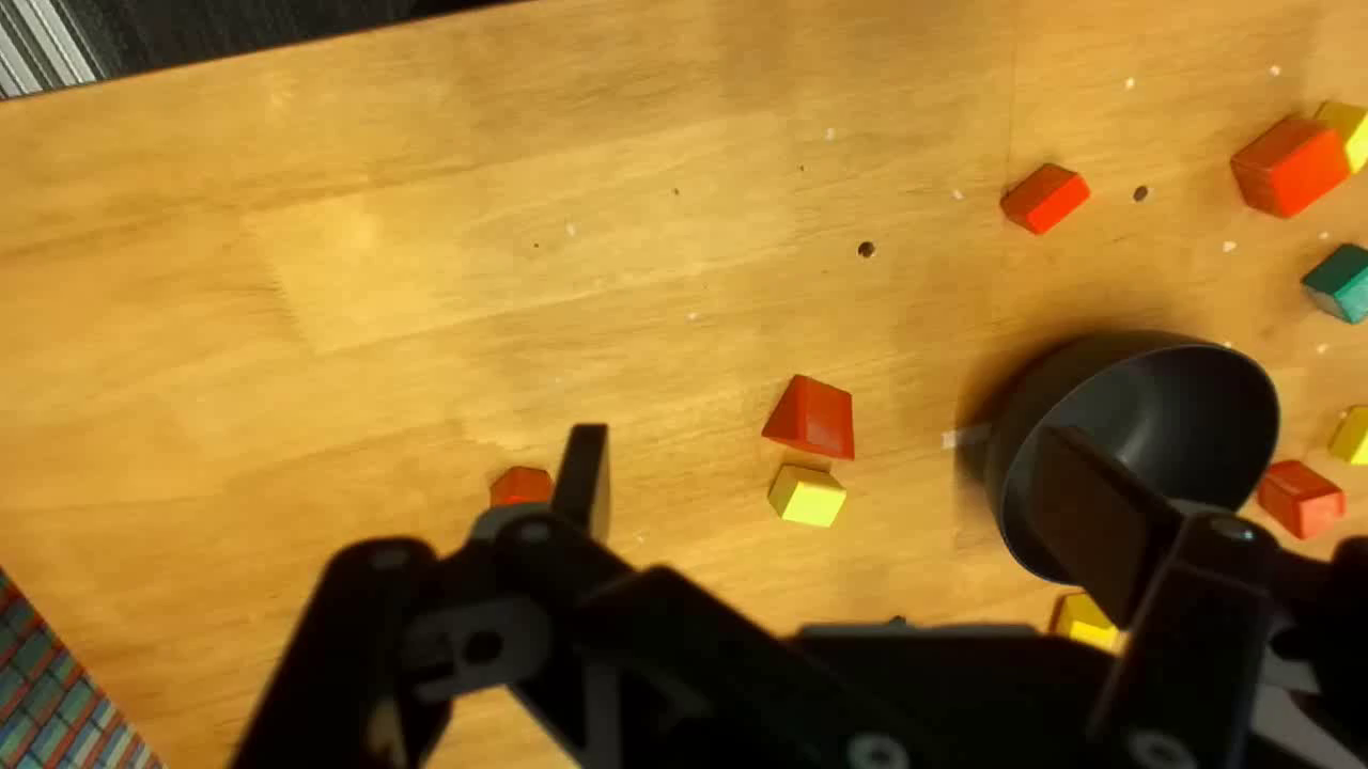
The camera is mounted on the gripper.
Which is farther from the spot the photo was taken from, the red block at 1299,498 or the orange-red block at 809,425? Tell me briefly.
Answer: Probably the red block.
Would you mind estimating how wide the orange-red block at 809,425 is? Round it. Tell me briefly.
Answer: Looks like 5 cm.
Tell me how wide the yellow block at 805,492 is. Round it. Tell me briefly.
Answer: Somewhere near 4 cm.
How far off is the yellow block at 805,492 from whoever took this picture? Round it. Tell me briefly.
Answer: 48 cm or so.
